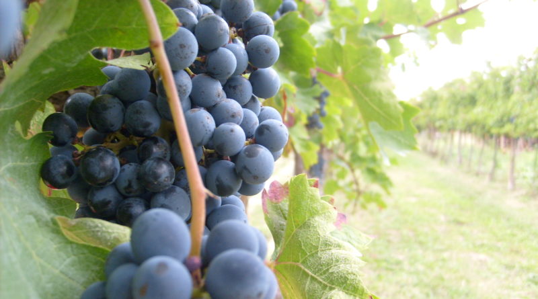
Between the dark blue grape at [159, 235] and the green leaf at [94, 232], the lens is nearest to the dark blue grape.
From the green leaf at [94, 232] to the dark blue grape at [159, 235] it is 3.2 centimetres.
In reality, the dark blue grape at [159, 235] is 1.3 centimetres wide.
